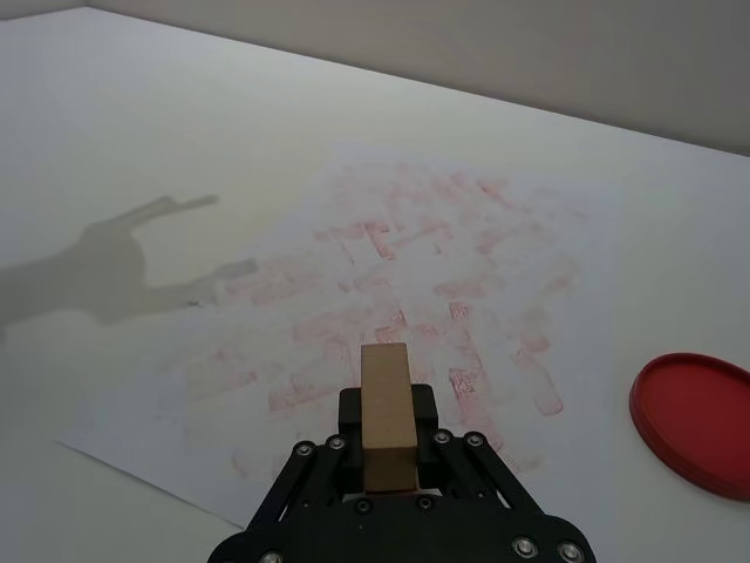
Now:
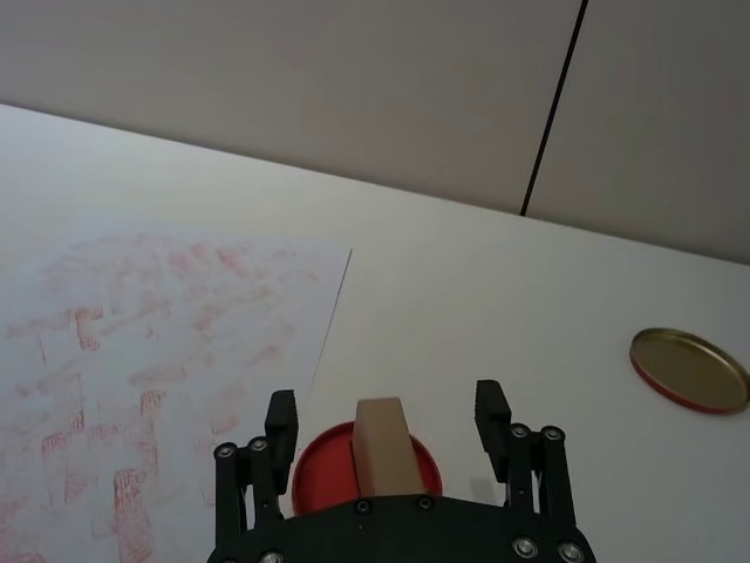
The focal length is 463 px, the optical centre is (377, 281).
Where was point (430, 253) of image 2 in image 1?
[702, 205]
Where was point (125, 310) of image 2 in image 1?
[409, 228]
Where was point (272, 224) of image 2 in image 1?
[523, 162]
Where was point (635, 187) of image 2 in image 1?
out of view
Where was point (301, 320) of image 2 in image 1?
[582, 256]
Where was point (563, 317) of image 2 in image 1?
out of view
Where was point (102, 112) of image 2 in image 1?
[331, 50]
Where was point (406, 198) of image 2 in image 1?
[657, 146]
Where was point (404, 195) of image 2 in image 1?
[654, 143]
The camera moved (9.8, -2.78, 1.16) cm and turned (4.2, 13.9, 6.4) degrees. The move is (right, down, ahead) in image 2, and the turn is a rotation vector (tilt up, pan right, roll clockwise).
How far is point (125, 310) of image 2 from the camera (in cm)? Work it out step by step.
Same point in image 1: (409, 228)
Lens distortion: small
Corrected for the turn = (409, 228) rotated by (-4.2, -13.9, -6.4) degrees = (292, 265)
Disparity in x = 292 − 125 = 167 px
Pixels from centre = 292 − 377 = -85 px
Depth = (focal length × move right − pixels from centre × move ahead) ÷ disparity = (463 × 9.8 − (-85) × 1.16) ÷ 167 = (4537.4 − (-98.6)) ÷ 167 = 4636 ÷ 167 = 27.8 cm
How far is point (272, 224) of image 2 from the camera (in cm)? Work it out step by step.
Same point in image 1: (523, 162)
Lens distortion: small
Corrected for the turn = (523, 162) rotated by (-4.2, -13.9, -6.4) degrees = (394, 193)
Disparity in x = 394 − 272 = 122 px
Pixels from centre = 394 − 377 = 17 px
Depth = (focal length × move right − pixels from centre × move ahead) ÷ disparity = (463 × 9.8 − 17 × 1.16) ÷ 122 = (4537.4 − 19.72) ÷ 122 = 4517.68 ÷ 122 = 37.0 cm
